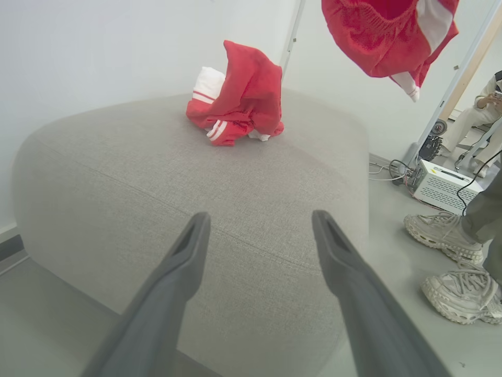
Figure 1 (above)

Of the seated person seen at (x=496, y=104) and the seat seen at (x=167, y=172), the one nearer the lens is the seat.
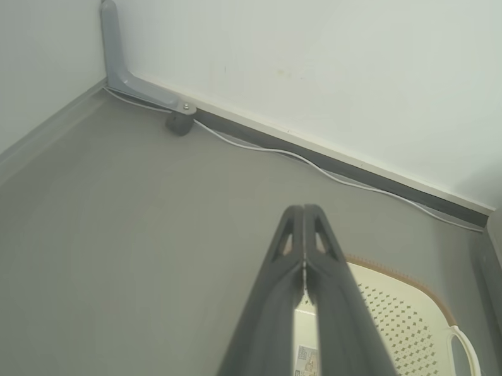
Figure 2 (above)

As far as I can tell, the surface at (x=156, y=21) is 711 mm from the camera.
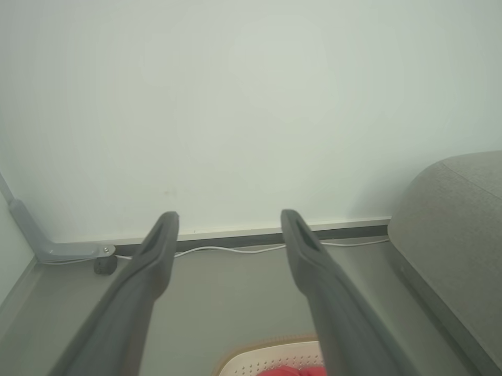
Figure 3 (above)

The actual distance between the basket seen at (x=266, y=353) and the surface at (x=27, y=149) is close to 674 mm.
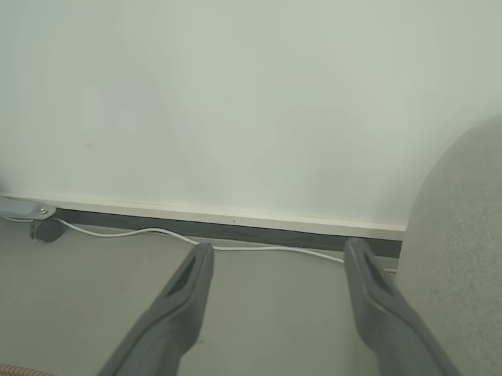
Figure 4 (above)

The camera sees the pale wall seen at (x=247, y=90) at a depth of 497 mm.
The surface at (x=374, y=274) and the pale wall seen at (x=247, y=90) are 444 mm apart.
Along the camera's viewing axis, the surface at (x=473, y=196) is 215 mm out.
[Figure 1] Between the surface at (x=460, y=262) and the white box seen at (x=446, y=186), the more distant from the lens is the white box seen at (x=446, y=186).
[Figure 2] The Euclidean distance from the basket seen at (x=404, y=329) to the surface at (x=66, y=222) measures 617 mm.
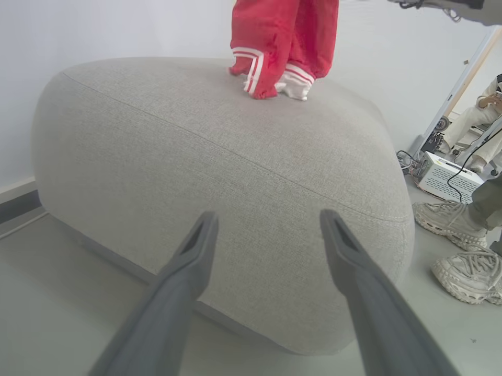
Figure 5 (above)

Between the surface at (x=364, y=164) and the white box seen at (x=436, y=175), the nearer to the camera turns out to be the surface at (x=364, y=164).
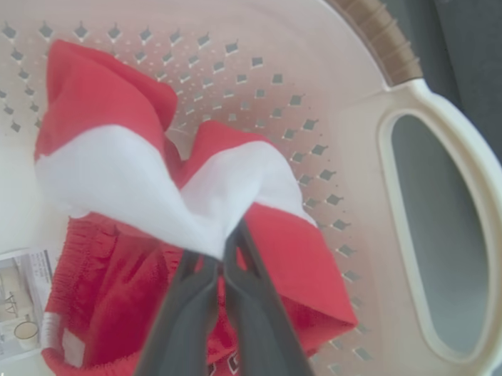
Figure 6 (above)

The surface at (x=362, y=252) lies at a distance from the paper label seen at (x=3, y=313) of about 217 mm.
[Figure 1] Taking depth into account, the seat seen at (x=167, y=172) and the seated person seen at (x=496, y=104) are 2638 mm apart.
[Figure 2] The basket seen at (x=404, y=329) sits 477 mm from the camera.
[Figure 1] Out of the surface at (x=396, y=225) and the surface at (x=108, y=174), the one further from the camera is the surface at (x=396, y=225).
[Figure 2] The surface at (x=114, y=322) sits 502 mm from the camera.
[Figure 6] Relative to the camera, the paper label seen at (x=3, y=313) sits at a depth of 204 mm.
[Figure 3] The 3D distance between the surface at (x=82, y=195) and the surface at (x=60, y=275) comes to 264 mm.
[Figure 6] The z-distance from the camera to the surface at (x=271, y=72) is 157 mm.
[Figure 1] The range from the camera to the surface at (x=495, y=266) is 616 mm.
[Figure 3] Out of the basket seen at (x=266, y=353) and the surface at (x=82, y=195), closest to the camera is the basket seen at (x=266, y=353).
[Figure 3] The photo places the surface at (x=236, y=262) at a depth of 753 mm.
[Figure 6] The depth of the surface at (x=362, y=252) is 149 mm.
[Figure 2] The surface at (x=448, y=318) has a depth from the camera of 404 mm.
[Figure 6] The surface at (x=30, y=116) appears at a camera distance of 197 mm.
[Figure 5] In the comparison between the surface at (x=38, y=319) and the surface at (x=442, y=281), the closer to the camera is the surface at (x=38, y=319).
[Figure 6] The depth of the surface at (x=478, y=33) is 260 mm.
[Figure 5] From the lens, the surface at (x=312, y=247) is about 273 mm away.
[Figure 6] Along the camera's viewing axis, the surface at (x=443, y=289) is 319 mm out.
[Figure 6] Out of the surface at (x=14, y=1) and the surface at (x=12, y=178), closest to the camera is the surface at (x=14, y=1).
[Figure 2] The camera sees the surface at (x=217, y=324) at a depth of 516 mm.
